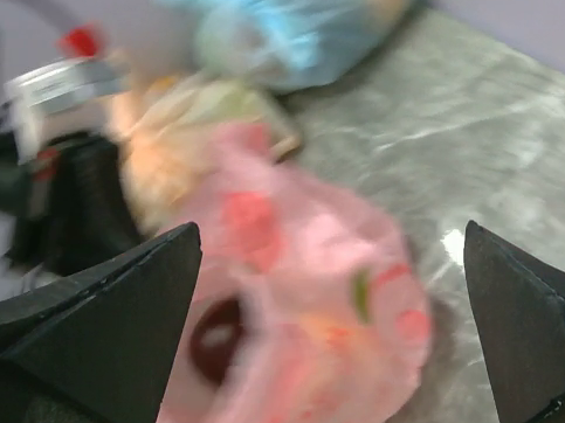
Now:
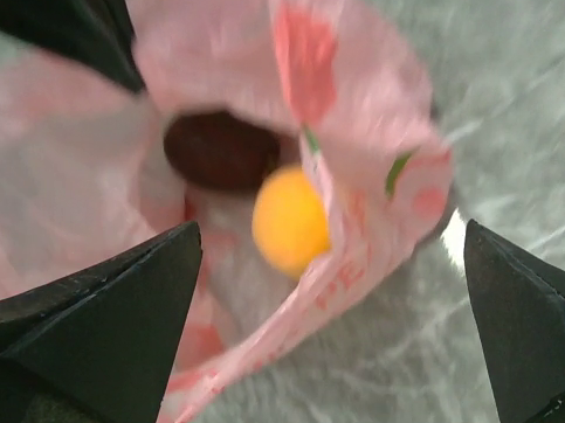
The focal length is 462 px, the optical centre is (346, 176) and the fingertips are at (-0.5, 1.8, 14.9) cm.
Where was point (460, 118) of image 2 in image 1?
[440, 253]
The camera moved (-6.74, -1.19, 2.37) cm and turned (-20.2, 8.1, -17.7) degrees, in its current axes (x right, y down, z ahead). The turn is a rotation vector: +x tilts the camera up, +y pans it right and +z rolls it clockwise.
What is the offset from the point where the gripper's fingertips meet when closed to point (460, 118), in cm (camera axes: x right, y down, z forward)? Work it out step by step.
Match in image 1: (440, 253)
Lens distortion: small
With the camera's turn undone = (440, 253) rotated by (20.2, -8.1, 17.7) degrees = (371, 105)
Shift in x = 371 - 460 = -89 px
Pixels from centre = 371 - 346 = 25 px
Depth = (focal length · move right - pixels from centre · move ahead) / shift = (462 · (-6.74) - 25 · 2.37) / (-89) = (-3113.88 - 59.25) / (-89) = -3173.13 / (-89) = 35.7 cm
Right of the camera = (x - centre x) · depth / focal length = (460 - 346) · 35.7 / 462 = 8.8 cm
Down from the camera = (y - centre y) · depth / focal length = (118 - 176) · 35.7 / 462 = -4.5 cm
From the fingertips = (right, down, depth) - fingertips = (8.8, -4.5, 35.7) - (-0.5, 1.8, 14.9) = (9.3, -6.3, 20.8) cm
Between the fingers? no
